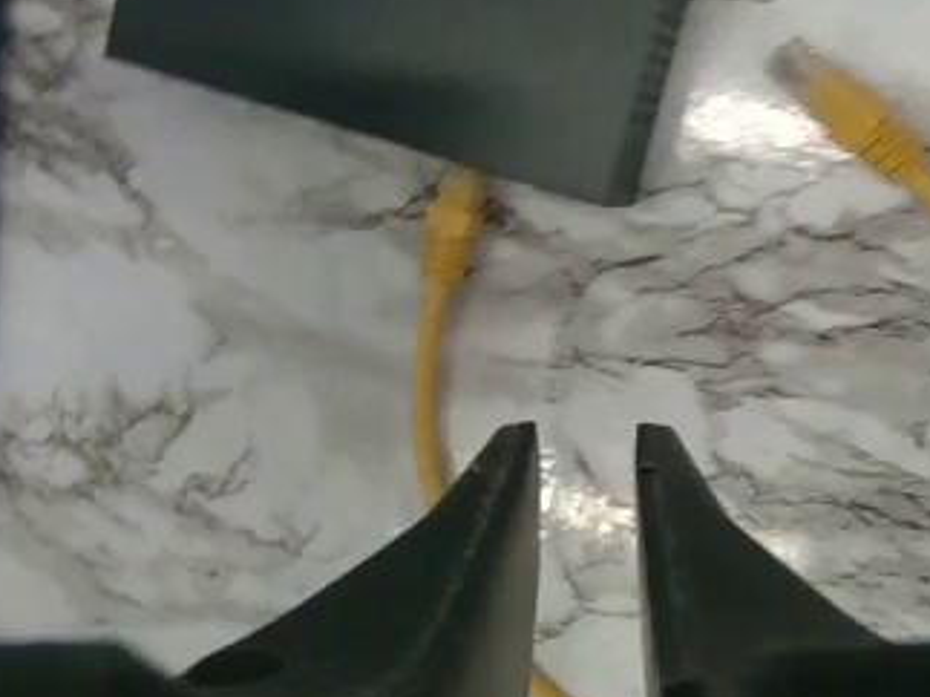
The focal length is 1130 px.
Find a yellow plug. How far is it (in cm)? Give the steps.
Pixel: (859, 119)
Opposite edges: (784, 45), (914, 176)
Size in pixels = √((914 - 784)² + (176 - 45)²) = 185 px
Actual size ≈ 4.7 cm
Distance = focal length · actual size / size in pixels = 1130 · 4.7 / 185 = 28.7 cm
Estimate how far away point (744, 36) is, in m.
0.29
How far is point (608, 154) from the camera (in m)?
0.28
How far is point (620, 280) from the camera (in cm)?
30.8
